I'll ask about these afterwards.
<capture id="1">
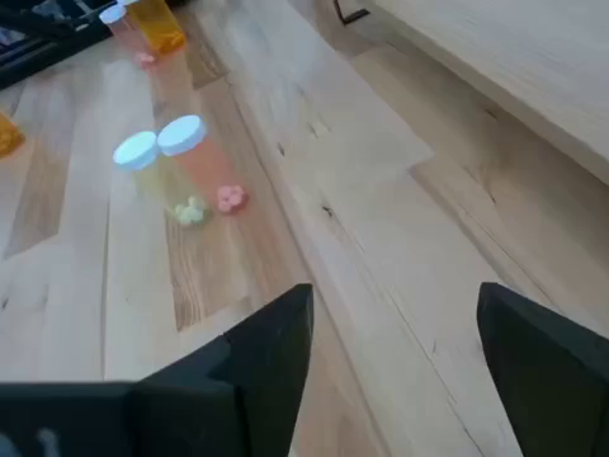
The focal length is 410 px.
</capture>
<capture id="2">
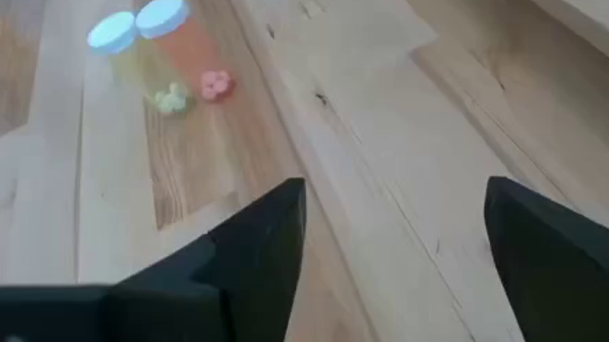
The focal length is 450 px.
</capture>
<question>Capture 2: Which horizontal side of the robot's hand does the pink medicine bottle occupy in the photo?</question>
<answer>left</answer>
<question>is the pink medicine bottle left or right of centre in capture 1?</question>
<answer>left</answer>
